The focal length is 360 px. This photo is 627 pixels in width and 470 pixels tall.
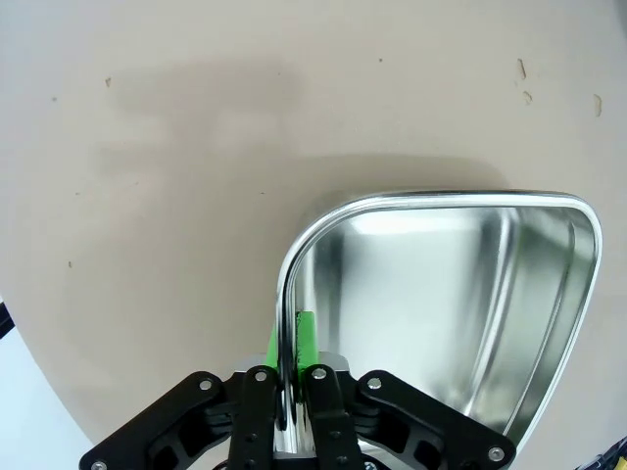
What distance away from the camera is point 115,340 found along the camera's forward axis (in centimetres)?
17.4

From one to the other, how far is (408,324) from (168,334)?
0.126m

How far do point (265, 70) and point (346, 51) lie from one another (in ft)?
0.112

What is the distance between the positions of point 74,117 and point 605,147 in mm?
277

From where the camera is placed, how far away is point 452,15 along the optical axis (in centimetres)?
12.6

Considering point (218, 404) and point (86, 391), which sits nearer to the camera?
point (218, 404)

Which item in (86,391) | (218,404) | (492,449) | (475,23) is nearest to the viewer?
(492,449)

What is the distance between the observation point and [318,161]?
0.147 m

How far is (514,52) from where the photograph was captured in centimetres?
13.1

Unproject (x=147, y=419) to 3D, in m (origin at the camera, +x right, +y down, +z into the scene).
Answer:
(-0.047, 0.051, 0.084)

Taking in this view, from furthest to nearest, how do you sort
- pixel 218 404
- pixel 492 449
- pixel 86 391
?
pixel 86 391
pixel 218 404
pixel 492 449

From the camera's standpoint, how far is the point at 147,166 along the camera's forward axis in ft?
0.470

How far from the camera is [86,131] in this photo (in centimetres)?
13.5

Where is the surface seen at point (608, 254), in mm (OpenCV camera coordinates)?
(190, 9, 172)

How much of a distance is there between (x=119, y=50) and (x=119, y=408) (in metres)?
0.213

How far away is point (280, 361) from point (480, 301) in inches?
4.55

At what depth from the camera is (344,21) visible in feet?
0.415

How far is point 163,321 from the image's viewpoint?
6.72 inches

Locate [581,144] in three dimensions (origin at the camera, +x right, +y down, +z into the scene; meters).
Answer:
(0.144, -0.051, 0.147)

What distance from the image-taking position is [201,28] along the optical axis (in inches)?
4.89

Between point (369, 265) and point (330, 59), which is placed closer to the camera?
point (330, 59)

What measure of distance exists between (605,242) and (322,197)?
181 millimetres
